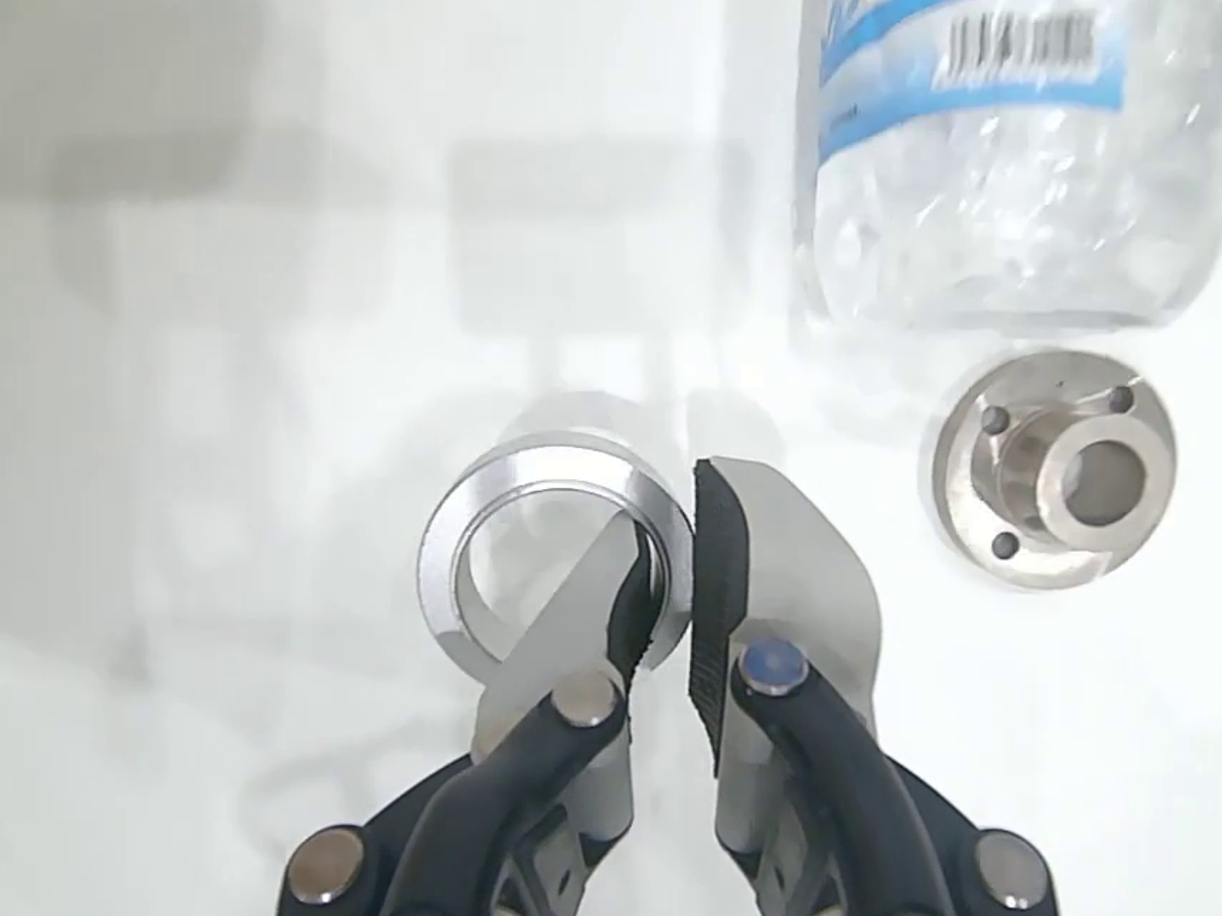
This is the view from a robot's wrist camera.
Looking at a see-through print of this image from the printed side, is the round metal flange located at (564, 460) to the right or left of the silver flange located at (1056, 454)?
left
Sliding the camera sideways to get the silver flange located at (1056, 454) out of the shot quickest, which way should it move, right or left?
left
